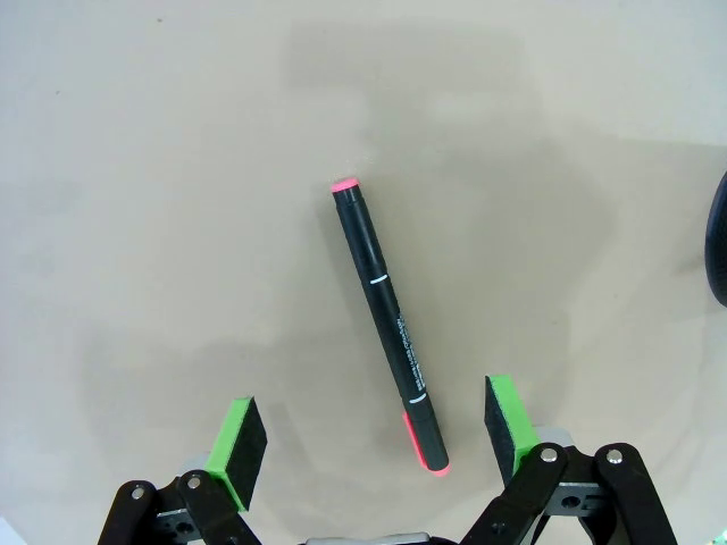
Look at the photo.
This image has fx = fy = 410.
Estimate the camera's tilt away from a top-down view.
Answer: 20°
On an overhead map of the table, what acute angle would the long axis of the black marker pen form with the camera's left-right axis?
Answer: 72°
